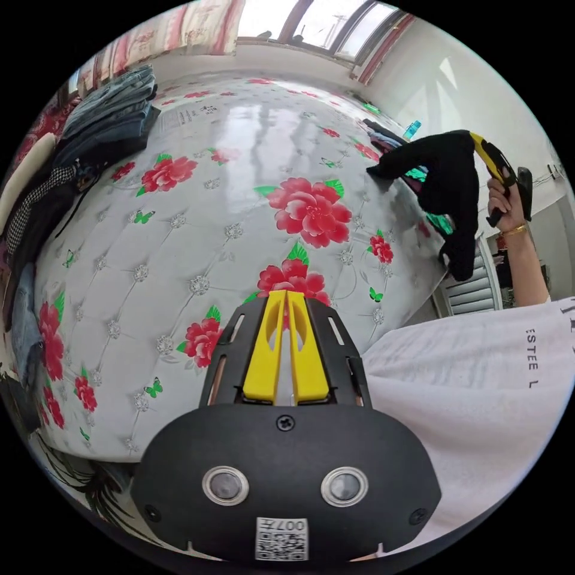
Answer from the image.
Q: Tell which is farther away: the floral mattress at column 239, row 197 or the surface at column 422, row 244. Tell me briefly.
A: Farther: the surface at column 422, row 244
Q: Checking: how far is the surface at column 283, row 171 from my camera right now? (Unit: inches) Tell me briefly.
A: Somewhere near 15 inches.
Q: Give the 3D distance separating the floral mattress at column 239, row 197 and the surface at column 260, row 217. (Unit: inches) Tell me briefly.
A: roughly 3 inches
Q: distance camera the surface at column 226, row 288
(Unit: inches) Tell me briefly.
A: Estimated at 11 inches.
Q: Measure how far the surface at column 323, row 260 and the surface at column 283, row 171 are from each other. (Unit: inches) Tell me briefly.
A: roughly 11 inches
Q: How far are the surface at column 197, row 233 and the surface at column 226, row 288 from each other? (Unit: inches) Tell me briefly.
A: It comes to 5 inches.
